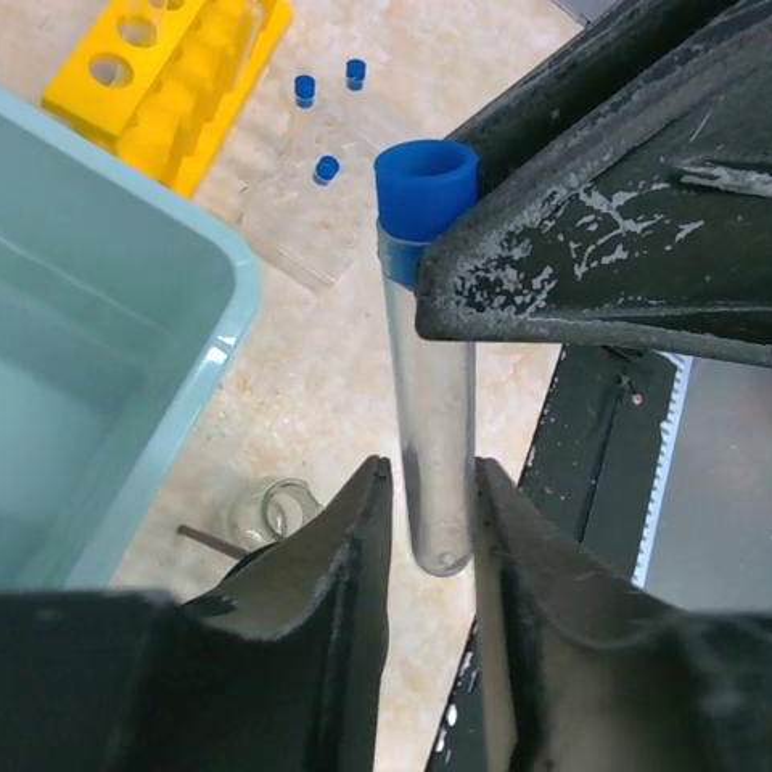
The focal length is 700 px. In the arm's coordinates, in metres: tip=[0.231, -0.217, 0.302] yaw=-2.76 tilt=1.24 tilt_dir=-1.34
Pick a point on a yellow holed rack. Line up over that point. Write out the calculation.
Yellow holed rack: pixel (188, 92)
Where the gripper would land: (230, 574)
Gap right in the image ≈ -0.060 m
Gap up in the image ≈ 0.303 m
Image right, in the arm's axes = (cos(yaw), sin(yaw)) = (cos(-2.76), sin(-2.76)) = (-0.928, -0.372)
Image up, in the arm's axes = (-sin(yaw), cos(yaw)) = (0.372, -0.928)
Move = gap right · image right + gap up · image up = -0.060 · (-0.928, -0.372) + 0.303 · (0.372, -0.928) = (0.168, -0.259) m
New position = tip + move = (0.231, -0.217) + (0.168, -0.259) = (0.399, -0.476) m
Length of the move = √(0.168² + (-0.259)²) = 0.309 m
Lined up already (within 0.02 m)? 0.309 ≥ 0.02, so no
